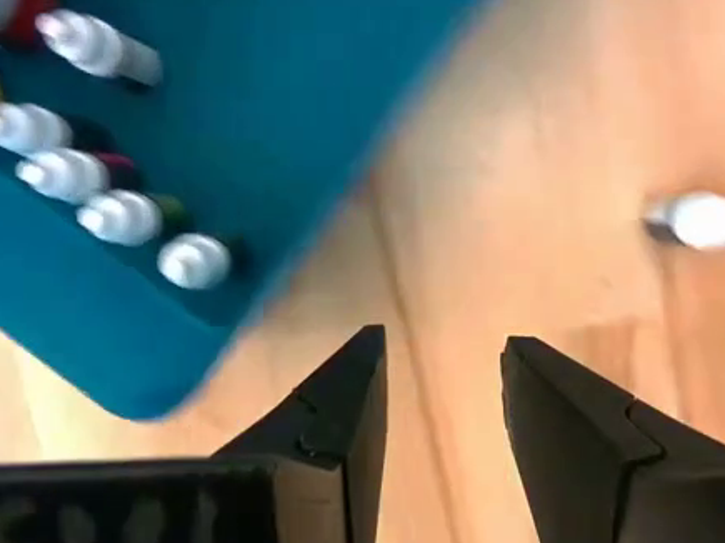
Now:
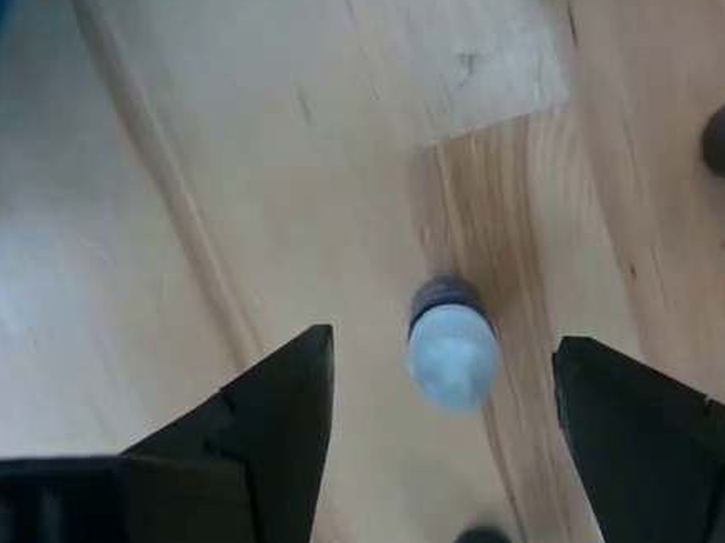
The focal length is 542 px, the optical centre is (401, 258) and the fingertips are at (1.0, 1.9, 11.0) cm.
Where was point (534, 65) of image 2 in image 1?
[644, 292]
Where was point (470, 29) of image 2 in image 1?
[611, 266]
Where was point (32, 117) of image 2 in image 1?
[334, 277]
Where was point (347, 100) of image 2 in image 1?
[533, 294]
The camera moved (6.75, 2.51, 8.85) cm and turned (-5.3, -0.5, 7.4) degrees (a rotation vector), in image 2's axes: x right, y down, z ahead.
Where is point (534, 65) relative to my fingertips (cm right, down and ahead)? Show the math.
Match in image 1: (644, 292)
Lens distortion: small
Without the rotation = (644, 292) rotated by (5.3, 0.5, -7.4) degrees = (649, 210)
Shift in y = 210 - 65 = 145 px
Pixels from centre = 210 - 258 = -48 px
Depth = (focal length * move down - pixels from centre * move ahead) / shift = (542 * 2.51 - (-48) * 8.85) / 145 = (1360.42 - (-424.8)) / 145 = 1785.22 / 145 = 12.3 cm
Right of the camera = (x - centre x) * depth / focal length = (534 - 401) * 12.3 / 542 = 3.0 cm
Down from the camera = (y - centre y) * depth / focal length = (65 - 258) * 12.3 / 542 = -4.4 cm
Offset = (right, down, depth) - fingertips = (3.0, -4.4, 12.3) - (1.0, 1.9, 11.0) = (2.0, -6.3, 1.3) cm
Between the fingers? no
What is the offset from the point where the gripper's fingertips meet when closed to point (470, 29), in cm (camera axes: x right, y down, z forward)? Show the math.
Match in image 1: (611, 266)
Lens distortion: small
Without the rotation = (611, 266) rotated by (5.3, 0.5, -7.4) degrees = (614, 188)
Shift in y = 188 - 29 = 159 px
Pixels from centre = 188 - 258 = -70 px
Depth = (focal length * move down - pixels from centre * move ahead) / shift = (542 * 2.51 - (-70) * 8.85) / 159 = (1360.42 - (-619.5)) / 159 = 1979.92 / 159 = 12.5 cm
Right of the camera = (x - centre x) * depth / focal length = (470 - 401) * 12.5 / 542 = 1.6 cm
Down from the camera = (y - centre y) * depth / focal length = (29 - 258) * 12.5 / 542 = -5.3 cm
Offset = (right, down, depth) - fingertips = (1.6, -5.3, 12.5) - (1.0, 1.9, 11.0) = (0.6, -7.2, 1.5) cm
Between the fingers? no
